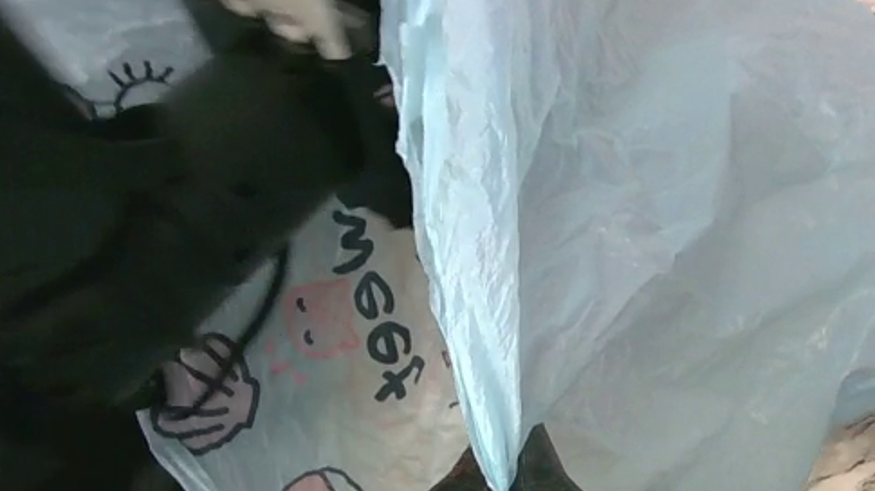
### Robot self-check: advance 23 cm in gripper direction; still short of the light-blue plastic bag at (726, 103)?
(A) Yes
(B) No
B

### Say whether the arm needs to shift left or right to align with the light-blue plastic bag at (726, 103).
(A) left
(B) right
B

